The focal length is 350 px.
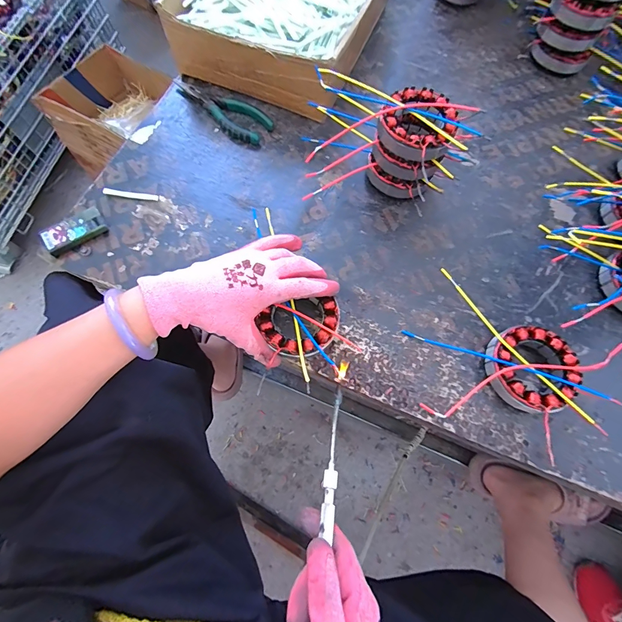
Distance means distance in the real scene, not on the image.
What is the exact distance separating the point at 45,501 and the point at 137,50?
68.36 inches

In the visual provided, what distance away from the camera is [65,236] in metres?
0.40

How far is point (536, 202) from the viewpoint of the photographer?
1.516 feet

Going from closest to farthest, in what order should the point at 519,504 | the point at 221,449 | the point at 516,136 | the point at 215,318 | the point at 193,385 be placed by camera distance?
the point at 215,318, the point at 193,385, the point at 516,136, the point at 519,504, the point at 221,449

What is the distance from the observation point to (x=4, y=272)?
995 mm

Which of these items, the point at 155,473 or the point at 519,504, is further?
the point at 519,504

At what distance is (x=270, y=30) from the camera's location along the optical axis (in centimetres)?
42.3

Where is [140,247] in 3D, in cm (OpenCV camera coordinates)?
(-20.3, -7.6, 40.8)

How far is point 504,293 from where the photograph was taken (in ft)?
1.37

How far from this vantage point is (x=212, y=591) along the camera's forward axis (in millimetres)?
354

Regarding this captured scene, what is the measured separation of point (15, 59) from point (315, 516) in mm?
1192

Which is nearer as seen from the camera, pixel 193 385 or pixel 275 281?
pixel 275 281

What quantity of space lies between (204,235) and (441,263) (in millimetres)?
293

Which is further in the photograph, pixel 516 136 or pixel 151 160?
pixel 516 136

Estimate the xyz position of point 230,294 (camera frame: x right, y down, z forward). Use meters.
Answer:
(-0.072, -0.015, 0.309)

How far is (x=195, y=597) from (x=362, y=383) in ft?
0.85

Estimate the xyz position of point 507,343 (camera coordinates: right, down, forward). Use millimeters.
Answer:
(204, 32, 363)

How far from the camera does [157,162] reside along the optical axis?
0.45m

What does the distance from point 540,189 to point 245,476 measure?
0.82m

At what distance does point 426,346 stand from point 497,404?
92 millimetres

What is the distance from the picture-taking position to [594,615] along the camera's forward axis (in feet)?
2.41

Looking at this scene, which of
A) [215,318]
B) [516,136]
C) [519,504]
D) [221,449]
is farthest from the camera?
[221,449]

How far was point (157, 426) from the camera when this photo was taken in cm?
34.1
